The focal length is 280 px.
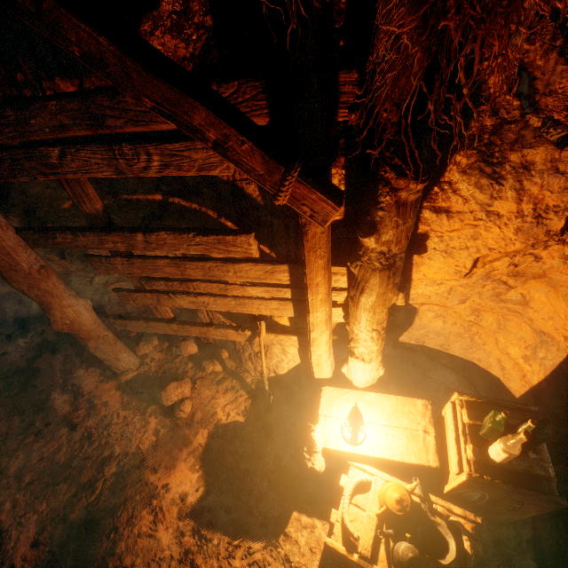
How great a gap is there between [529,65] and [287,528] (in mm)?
3930

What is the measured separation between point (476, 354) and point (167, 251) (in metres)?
3.57

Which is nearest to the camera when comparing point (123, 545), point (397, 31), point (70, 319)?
point (397, 31)

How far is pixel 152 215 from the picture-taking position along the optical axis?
2959 mm

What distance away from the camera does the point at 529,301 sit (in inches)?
99.4

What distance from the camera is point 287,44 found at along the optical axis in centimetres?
112

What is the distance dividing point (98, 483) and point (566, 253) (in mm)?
5027

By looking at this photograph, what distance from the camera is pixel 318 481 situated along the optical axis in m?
2.90

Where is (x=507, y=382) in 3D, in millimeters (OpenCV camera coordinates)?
(2385, 1048, 3035)

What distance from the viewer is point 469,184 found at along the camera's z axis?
195 cm

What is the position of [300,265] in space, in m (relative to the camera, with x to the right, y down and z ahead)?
(0.13, -0.15, 2.32)

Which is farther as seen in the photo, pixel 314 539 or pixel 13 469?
pixel 13 469

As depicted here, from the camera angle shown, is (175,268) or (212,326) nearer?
(175,268)

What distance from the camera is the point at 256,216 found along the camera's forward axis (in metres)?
2.38

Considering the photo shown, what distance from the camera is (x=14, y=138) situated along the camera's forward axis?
6.47 ft

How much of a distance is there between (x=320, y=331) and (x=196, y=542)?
2.32m

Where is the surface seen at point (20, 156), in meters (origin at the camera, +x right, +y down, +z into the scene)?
(-1.92, -0.93, 2.07)

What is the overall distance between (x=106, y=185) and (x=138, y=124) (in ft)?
4.20

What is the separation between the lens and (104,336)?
12.1ft

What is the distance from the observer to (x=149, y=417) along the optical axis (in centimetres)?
377

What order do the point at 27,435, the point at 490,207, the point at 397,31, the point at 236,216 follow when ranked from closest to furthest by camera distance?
the point at 397,31
the point at 490,207
the point at 236,216
the point at 27,435

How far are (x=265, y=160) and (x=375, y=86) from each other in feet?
1.80

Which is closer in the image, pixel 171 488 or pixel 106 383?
pixel 171 488
